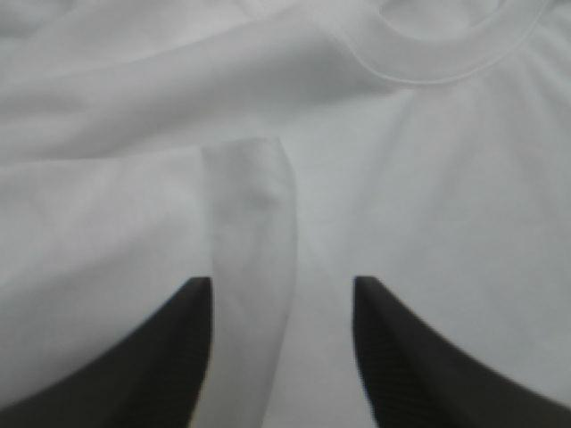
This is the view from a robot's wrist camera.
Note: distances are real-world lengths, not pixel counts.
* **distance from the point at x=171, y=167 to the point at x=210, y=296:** 6.4 cm
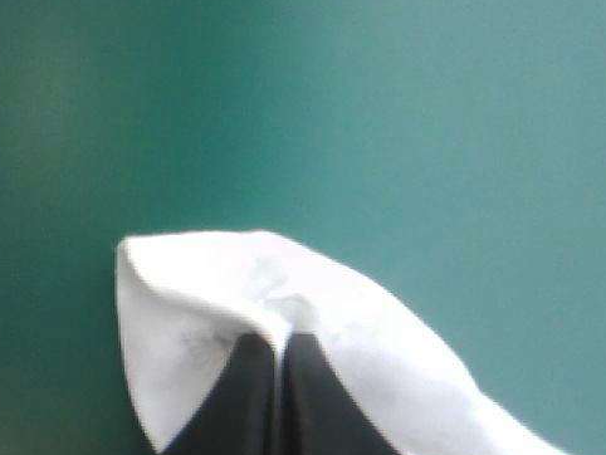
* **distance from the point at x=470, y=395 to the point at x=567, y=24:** 7.7 cm
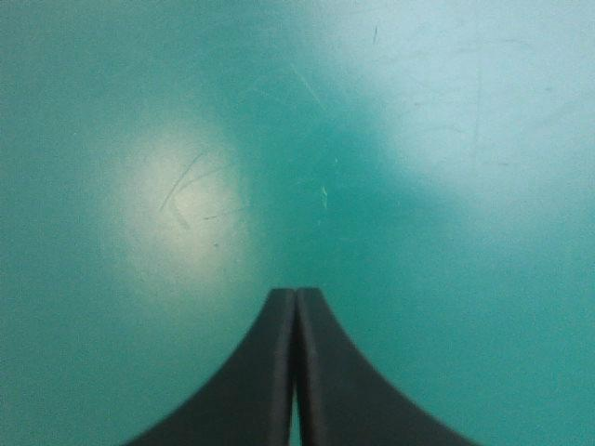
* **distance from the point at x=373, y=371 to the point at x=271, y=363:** 1.8 cm
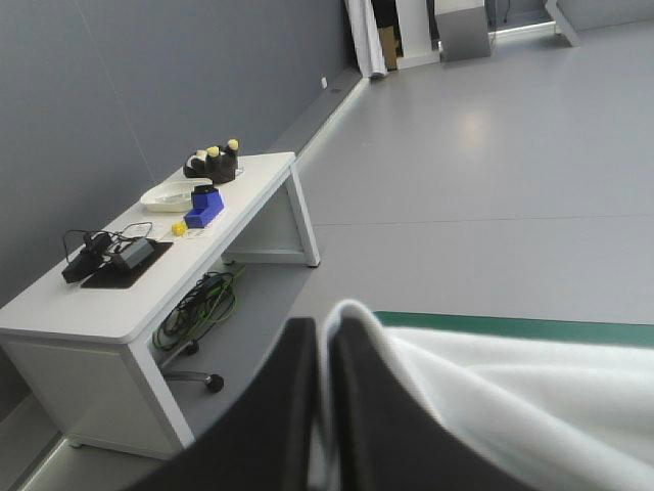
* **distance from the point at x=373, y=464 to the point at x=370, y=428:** 1.0 cm
